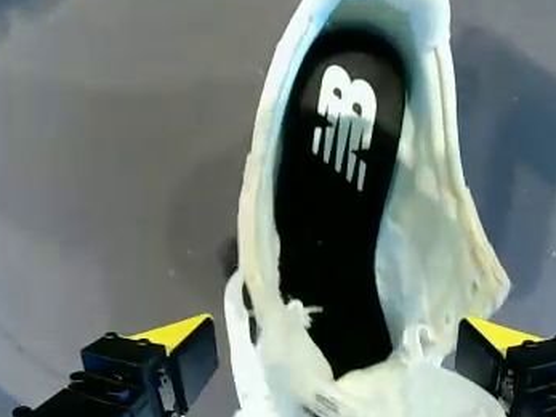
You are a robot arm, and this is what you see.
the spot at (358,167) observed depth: 16.1 cm
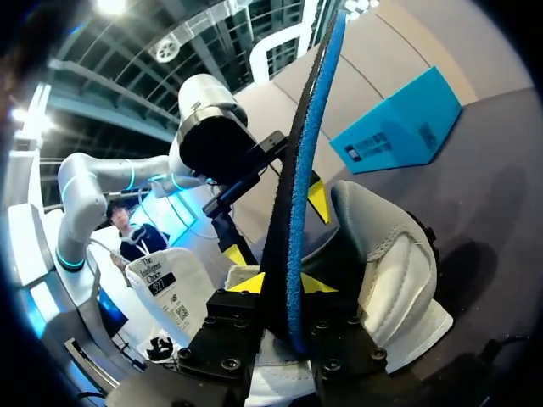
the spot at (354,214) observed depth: 8.7 cm
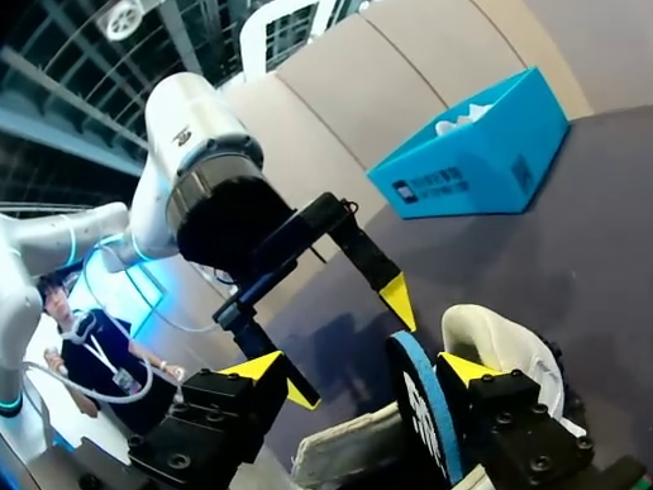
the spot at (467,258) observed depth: 31.8 cm
